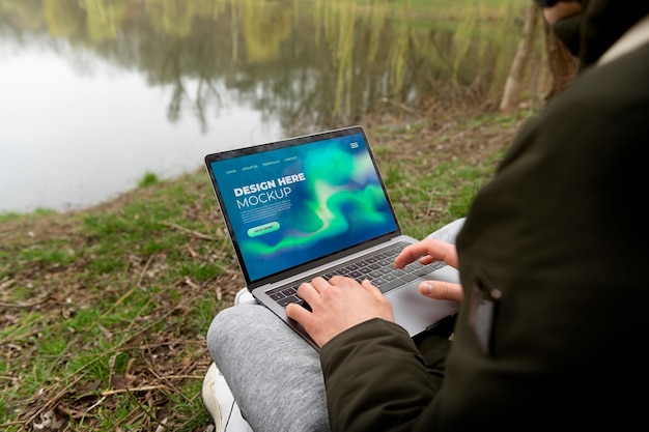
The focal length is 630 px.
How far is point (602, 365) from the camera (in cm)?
38.5
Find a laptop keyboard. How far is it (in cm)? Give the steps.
Location: (366, 270)
Edge pixels: (266, 293), (443, 262)
Size in the image = sqrt((443 - 266)^2 + (293 - 262)^2) = 180 px
Physical size: about 22.9 cm
Depth = focal length * physical size / size in the image = 630 * 22.9 / 180 = 80.2 cm
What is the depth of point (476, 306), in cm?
42.7
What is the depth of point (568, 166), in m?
0.383
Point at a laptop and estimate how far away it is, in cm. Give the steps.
Location: (318, 223)
Edge pixels: (208, 154), (455, 312)
Size in the image = sqrt((455 - 208)^2 + (312 - 154)^2) = 293 px
Physical size: about 37.7 cm
Depth = focal length * physical size / size in the image = 630 * 37.7 / 293 = 81.1 cm
